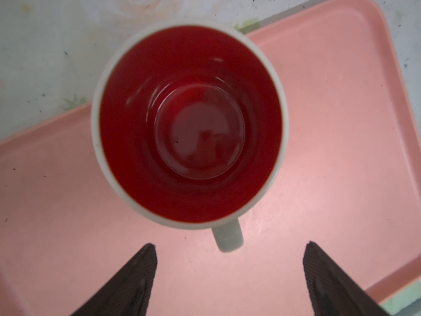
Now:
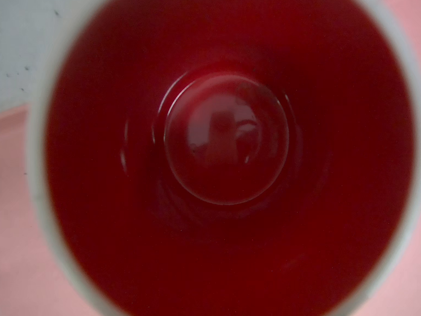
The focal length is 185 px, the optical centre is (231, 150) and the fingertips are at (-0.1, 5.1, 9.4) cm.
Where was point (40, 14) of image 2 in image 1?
[53, 55]
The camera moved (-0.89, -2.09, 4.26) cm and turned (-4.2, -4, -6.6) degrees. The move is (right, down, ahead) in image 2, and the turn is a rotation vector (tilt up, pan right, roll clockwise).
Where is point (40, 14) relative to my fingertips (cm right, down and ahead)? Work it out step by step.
Match in image 1: (53, 55)
Lens distortion: small
With the camera's turn undone = (53, 55) rotated by (4.2, 4, 6.6) degrees = (82, 25)
Disparity in x = 82 − 40 = 42 px
Pixels from centre = 82 − 231 = -149 px
Depth = (focal length × move right − pixels from centre × move ahead) ÷ disparity = (185 × (-0.89) − (-149) × 4.26) ÷ 42 = (-164.65 − (-634.74)) ÷ 42 = 470.09 ÷ 42 = 11.2 cm
Right of the camera ≈ -11.6 cm
Down from the camera ≈ -7.7 cm
From the fingertips = (right, down, depth) − fingertips = (-11.6, -7.7, 11.2) − (-0.1, 5.1, 9.4) = (-11.5, -12.8, 1.8) cm
Between the fingers? no
